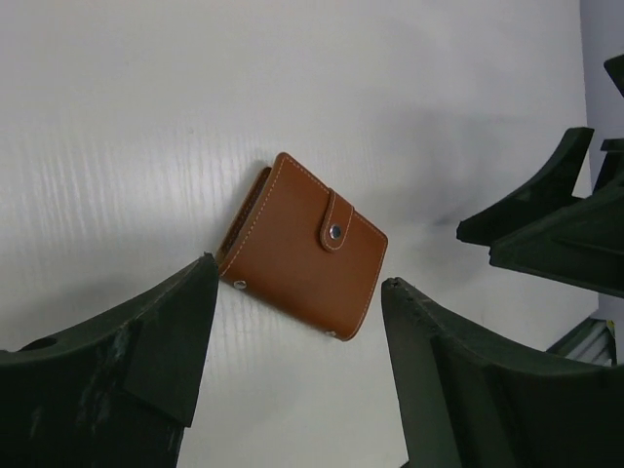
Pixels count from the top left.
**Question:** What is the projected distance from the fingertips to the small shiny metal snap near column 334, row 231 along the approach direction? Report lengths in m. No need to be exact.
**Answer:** 0.07 metres

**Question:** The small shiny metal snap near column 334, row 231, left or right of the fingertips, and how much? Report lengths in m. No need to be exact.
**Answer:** 0.02 metres right

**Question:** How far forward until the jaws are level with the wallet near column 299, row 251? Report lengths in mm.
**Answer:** 54 millimetres

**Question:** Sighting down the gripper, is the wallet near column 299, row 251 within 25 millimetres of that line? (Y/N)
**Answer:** N

